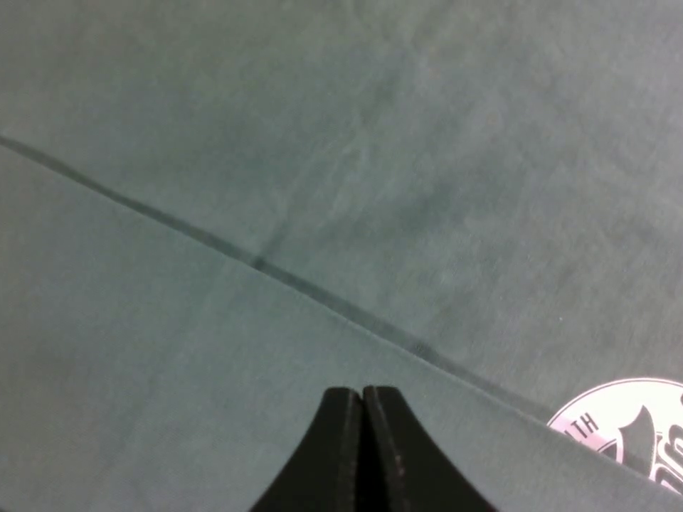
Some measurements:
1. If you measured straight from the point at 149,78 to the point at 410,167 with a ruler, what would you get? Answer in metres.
Roughly 0.100 m
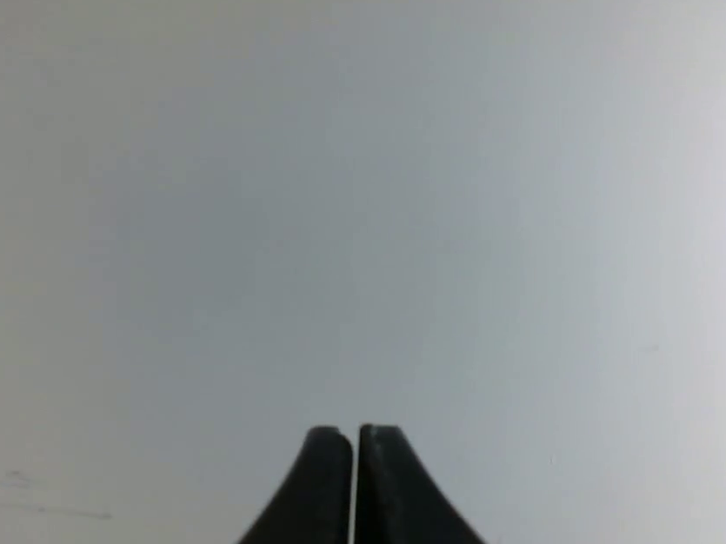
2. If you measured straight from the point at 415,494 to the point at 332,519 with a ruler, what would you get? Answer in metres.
Roughly 0.011 m
